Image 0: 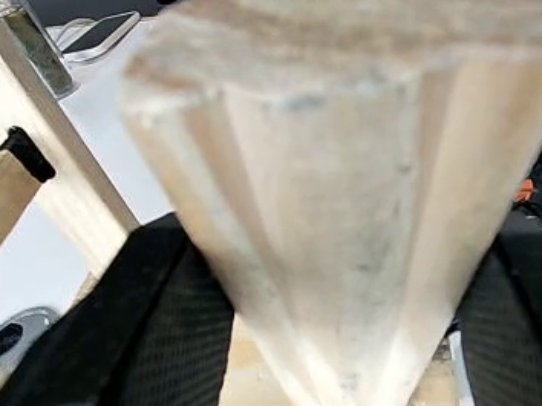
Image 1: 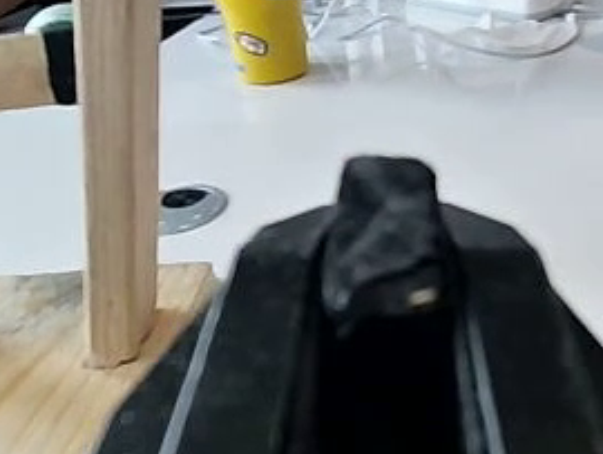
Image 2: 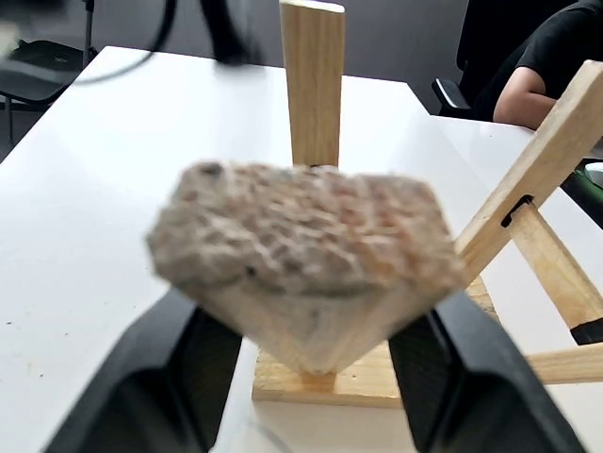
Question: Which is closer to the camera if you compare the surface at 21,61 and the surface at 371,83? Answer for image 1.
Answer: surface at 21,61

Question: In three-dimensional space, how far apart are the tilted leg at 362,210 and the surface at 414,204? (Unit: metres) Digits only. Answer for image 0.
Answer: 0.007

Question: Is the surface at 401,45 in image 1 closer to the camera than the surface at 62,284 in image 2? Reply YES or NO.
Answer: NO

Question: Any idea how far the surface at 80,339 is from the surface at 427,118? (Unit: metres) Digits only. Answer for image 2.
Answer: 0.602

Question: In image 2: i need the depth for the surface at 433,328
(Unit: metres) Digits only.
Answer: 0.064

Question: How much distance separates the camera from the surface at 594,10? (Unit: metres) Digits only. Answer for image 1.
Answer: 0.683

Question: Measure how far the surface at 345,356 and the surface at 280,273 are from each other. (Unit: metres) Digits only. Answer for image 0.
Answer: 0.030

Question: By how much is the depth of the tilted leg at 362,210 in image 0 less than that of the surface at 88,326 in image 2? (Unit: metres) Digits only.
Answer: 0.173

